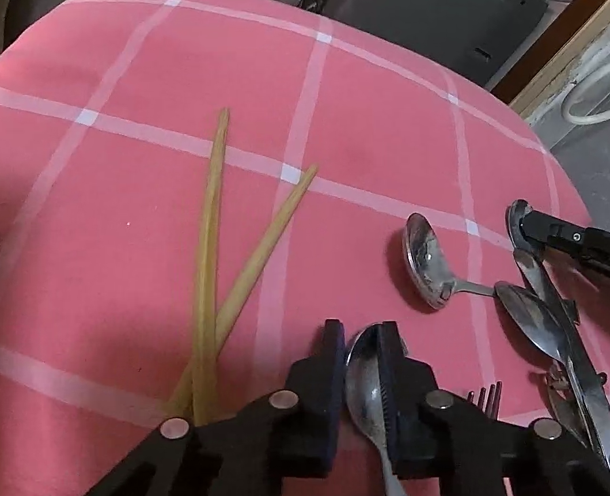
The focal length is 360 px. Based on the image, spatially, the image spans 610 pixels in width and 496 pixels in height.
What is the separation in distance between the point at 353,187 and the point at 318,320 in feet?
0.221

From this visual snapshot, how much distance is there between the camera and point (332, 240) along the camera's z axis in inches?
5.77

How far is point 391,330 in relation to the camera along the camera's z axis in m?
0.108

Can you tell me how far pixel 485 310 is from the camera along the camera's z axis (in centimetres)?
15.7

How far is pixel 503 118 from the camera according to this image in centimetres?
24.1

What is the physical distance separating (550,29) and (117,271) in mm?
905

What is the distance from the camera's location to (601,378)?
130 millimetres

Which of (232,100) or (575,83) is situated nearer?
(232,100)

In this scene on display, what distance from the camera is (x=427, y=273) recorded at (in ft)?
0.449

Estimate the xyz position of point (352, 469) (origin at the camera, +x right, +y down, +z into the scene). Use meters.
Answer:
(0.013, 0.075, 0.102)

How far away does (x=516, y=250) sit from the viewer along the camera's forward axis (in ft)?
0.604

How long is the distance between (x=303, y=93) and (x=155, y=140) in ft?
0.266

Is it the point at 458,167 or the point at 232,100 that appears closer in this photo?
the point at 232,100

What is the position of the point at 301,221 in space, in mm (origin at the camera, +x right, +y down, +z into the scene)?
(-1, -11, 146)

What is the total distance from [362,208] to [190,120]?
8.9 centimetres

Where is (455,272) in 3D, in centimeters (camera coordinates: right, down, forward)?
(7.2, 1.2, 16.1)

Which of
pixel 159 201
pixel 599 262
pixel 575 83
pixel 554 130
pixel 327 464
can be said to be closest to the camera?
pixel 327 464

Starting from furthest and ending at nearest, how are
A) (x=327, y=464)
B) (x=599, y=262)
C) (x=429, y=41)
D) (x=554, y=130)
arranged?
(x=429, y=41) > (x=554, y=130) > (x=599, y=262) > (x=327, y=464)

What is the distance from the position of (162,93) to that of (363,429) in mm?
165

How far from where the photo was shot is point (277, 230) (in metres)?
0.140

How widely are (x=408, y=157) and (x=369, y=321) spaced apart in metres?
0.096

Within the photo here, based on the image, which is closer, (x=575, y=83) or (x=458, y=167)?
(x=458, y=167)

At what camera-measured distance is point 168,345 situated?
0.345 ft
